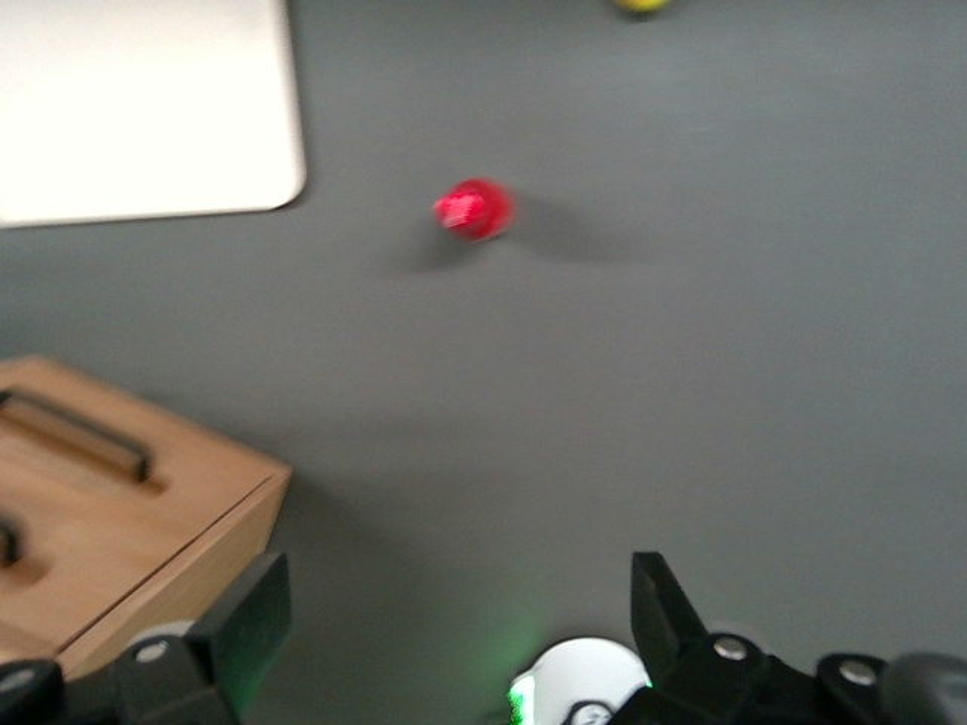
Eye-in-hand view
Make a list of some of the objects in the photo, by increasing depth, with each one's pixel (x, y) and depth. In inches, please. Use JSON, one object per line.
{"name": "red push pin", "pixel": [476, 209], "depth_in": 18.5}
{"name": "wooden box", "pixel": [132, 515], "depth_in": 20.9}
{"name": "silver laptop", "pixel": [111, 109], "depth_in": 24.1}

